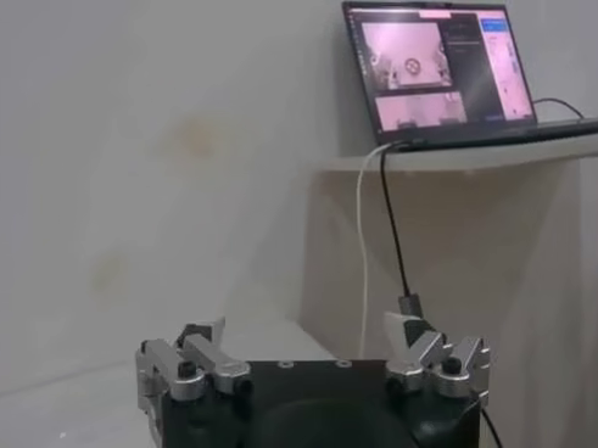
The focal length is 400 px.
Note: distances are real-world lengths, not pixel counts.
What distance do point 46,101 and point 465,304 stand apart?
826mm

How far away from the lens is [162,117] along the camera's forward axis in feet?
1.933

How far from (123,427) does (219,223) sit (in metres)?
0.313

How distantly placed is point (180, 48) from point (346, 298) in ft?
1.641

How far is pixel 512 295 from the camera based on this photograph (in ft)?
2.933

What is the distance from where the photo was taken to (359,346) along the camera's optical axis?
0.757 metres

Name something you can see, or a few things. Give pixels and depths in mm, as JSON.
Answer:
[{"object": "laptop", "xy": [439, 66], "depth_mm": 701}]

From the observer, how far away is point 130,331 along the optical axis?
0.600 m

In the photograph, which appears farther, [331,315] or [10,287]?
[331,315]

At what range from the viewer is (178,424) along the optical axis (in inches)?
5.08

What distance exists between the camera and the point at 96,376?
0.557m

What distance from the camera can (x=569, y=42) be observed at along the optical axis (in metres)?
0.896

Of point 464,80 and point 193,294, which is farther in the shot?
point 464,80

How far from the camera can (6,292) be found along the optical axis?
1.744 ft

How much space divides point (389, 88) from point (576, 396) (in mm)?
939

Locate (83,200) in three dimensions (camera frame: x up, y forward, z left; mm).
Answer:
(33, 558, 306)

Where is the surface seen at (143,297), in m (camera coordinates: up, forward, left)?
(-0.112, 0.602, 0.238)

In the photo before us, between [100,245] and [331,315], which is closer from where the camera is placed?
[100,245]
